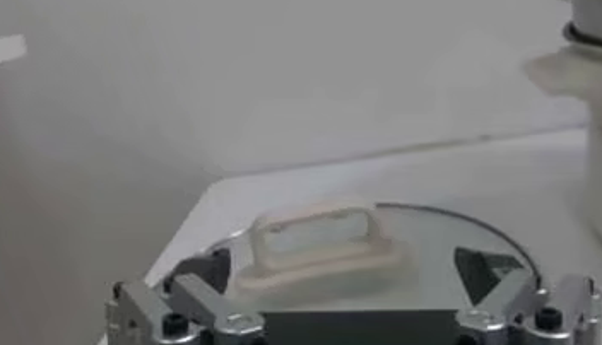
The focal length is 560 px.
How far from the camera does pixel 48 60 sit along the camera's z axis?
66.0 cm

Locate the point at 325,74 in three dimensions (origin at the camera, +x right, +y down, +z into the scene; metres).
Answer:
(0.029, -0.113, 0.638)

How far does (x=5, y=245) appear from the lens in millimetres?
756

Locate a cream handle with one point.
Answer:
[324, 239]

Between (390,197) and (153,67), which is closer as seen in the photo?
(390,197)

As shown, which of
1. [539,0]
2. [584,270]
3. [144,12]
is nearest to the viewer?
[584,270]

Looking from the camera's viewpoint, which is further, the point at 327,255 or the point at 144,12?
the point at 144,12

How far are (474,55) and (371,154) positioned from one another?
16.3 centimetres

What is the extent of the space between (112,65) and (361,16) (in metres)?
0.297

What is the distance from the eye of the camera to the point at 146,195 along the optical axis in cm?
71.3

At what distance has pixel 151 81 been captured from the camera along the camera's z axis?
2.162 ft

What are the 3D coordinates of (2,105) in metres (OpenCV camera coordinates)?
(-0.364, -0.083, 0.686)

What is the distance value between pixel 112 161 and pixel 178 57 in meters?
0.160

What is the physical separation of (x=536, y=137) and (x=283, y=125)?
0.289 meters

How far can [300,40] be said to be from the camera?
626 mm

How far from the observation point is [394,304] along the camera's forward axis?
1.233 feet

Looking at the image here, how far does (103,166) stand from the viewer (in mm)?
704

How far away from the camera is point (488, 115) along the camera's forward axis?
0.638m
